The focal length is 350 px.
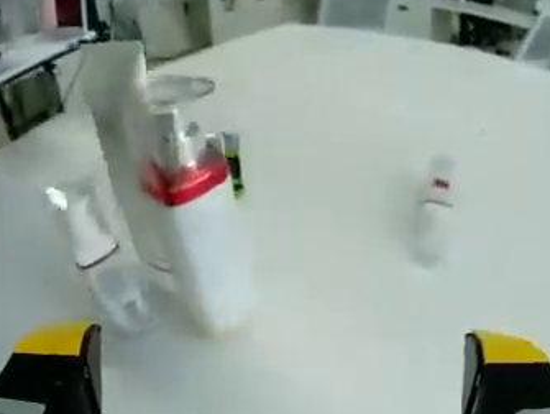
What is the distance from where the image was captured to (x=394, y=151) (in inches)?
15.82

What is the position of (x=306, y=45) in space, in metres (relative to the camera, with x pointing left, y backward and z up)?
(-0.083, -0.835, 0.421)

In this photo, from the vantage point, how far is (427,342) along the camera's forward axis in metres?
0.212

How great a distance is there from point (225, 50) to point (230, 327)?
0.786m

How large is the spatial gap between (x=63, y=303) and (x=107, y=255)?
0.396ft

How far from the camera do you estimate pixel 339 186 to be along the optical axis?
356 millimetres

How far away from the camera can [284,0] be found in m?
2.311

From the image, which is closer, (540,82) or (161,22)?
(540,82)

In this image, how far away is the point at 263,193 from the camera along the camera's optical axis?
35.4 cm

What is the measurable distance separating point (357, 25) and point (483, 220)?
5.724ft

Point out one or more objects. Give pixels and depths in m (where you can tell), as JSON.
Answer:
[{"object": "little white bottle", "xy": [432, 209], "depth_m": 0.277}, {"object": "small clear spray bottle", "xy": [97, 260]}, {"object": "pump bottle", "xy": [197, 232], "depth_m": 0.167}]

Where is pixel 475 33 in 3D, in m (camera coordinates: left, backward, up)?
(-1.538, -2.074, 1.273)

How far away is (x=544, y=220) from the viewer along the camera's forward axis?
28.4 cm

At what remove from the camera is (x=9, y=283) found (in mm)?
260

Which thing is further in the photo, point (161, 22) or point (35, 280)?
point (161, 22)

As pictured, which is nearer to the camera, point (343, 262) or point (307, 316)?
point (307, 316)

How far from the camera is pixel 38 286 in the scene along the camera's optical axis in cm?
26.0

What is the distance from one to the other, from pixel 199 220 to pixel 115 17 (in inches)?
176.75
